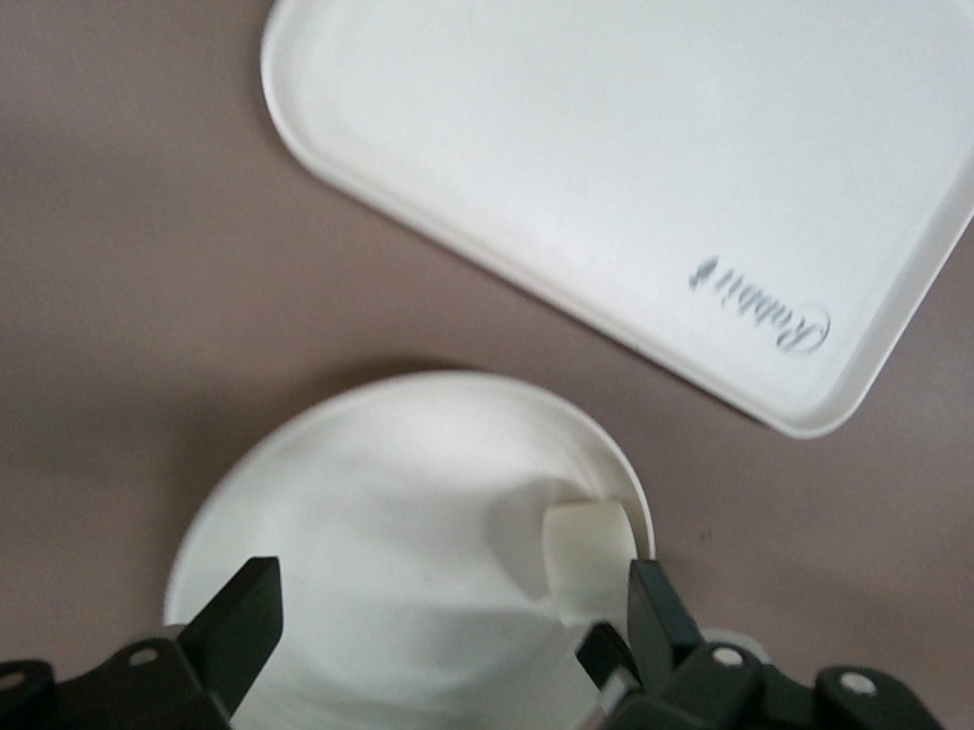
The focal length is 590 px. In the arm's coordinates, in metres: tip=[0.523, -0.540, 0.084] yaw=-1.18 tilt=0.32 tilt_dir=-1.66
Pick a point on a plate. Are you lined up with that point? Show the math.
Plate: pixel (396, 533)
Spot straight below the gripper: (408, 478)
Offset right in the image ≈ -0.006 m
Offset up in the image ≈ -0.025 m
Image right, in the arm's axes = (cos(yaw), sin(yaw)) = (cos(-1.18), sin(-1.18)) = (0.381, -0.925)
Image up, in the arm's axes = (-sin(yaw), cos(yaw)) = (0.925, 0.381)
Move = offset right × image right + offset up × image up = -0.006 × (0.381, -0.925) + (-0.025) × (0.925, 0.381) = (-0.025, -0.004) m
New position = tip + move = (0.523, -0.540) + (-0.025, -0.004) = (0.498, -0.544) m
Length of the move = √((-0.025)² + (-0.004)²) = 0.025 m
Lined up (within 0.02 m)? 0.025 ≥ 0.02, so no
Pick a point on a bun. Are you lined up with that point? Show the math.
Bun: pixel (588, 549)
Spot straight below the gripper: (408, 478)
Offset right in the image ≈ 0.072 m
Offset up in the image ≈ -0.035 m
Image right, in the arm's axes = (cos(yaw), sin(yaw)) = (cos(-1.18), sin(-1.18)) = (0.381, -0.925)
Image up, in the arm's axes = (-sin(yaw), cos(yaw)) = (0.925, 0.381)
Move = offset right × image right + offset up × image up = 0.072 × (0.381, -0.925) + (-0.035) × (0.925, 0.381) = (-0.005, -0.080) m
New position = tip + move = (0.523, -0.540) + (-0.005, -0.080) = (0.518, -0.620) m
Length of the move = √((-0.005)² + (-0.080)²) = 0.080 m
Lined up (within 0.02 m)? 0.080 ≥ 0.02, so no
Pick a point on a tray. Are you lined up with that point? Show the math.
Tray: pixel (611, 166)
Spot straight below the gripper: (408, 478)
Offset right in the image ≈ 0.088 m
Offset up in the image ≈ 0.123 m
Image right, in the arm's axes = (cos(yaw), sin(yaw)) = (cos(-1.18), sin(-1.18)) = (0.381, -0.925)
Image up, in the arm's axes = (-sin(yaw), cos(yaw)) = (0.925, 0.381)
Move = offset right × image right + offset up × image up = 0.088 × (0.381, -0.925) + 0.123 × (0.925, 0.381) = (0.147, -0.035) m
New position = tip + move = (0.523, -0.540) + (0.147, -0.035) = (0.670, -0.575) m
Length of the move = √(0.147² + (-0.035)²) = 0.151 m
Lined up (within 0.02 m)? 0.151 ≥ 0.02, so no
